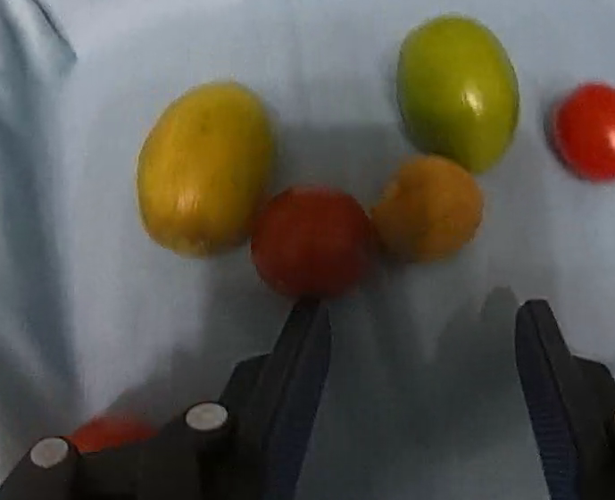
In camera coordinates, pixel 7,87 has a depth of 0.147 metres.
Pixel 4,420 has a depth from the camera of 0.104 metres.
Seen from the camera, pixel 45,308 lies at a depth of 0.134 metres.
Pixel 100,353 appears at a camera distance of 0.135 metres.
Pixel 486,437 has a depth from the camera of 0.119 metres.
The distance of pixel 515,468 from pixel 7,87 is about 0.175 metres.
